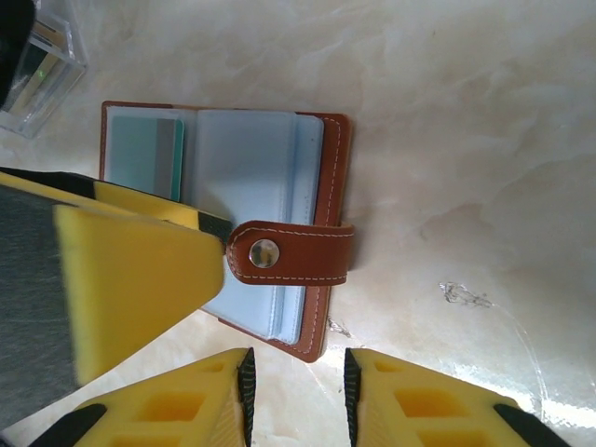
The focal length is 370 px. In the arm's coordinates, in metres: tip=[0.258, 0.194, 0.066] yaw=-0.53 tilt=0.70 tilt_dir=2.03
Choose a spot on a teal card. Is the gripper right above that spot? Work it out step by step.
Teal card: pixel (142, 155)
Where the gripper would land: (384, 309)
Gap right in the picture ≈ -0.131 m
Gap up in the picture ≈ 0.065 m
Picture right, in the arm's axes = (cos(yaw), sin(yaw)) = (cos(-0.53), sin(-0.53)) = (0.863, -0.506)
Picture up, in the arm's axes = (-sin(yaw), cos(yaw)) = (0.506, 0.863)
Move = gap right * picture right + gap up * picture up = -0.131 * (0.863, -0.506) + 0.065 * (0.506, 0.863) = (-0.080, 0.122) m
New position = tip + move = (0.258, 0.194) + (-0.080, 0.122) = (0.178, 0.316) m
Distance to move = sqrt((-0.080)^2 + 0.122^2) = 0.146 m
Lined up (within 0.02 m)? 0.146 >= 0.02, so no
